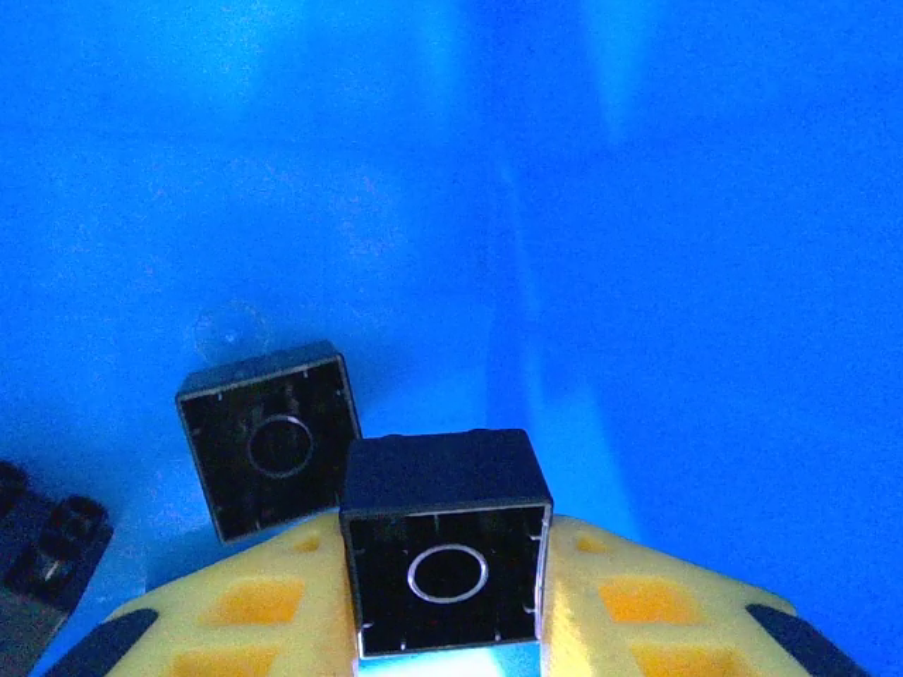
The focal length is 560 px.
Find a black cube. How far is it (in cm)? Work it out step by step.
Position in the image: (446, 514)
Edge pixels: (438, 435), (460, 647)
Size in the image = √((460 - 438)² + (647 - 435)²) = 213 px
Actual size ≈ 3.3 cm
Depth = focal length × actual size / size in the image = 560 × 3.3 / 213 = 8.7 cm
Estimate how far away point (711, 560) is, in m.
0.08
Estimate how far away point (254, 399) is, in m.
0.11
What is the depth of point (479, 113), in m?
0.13
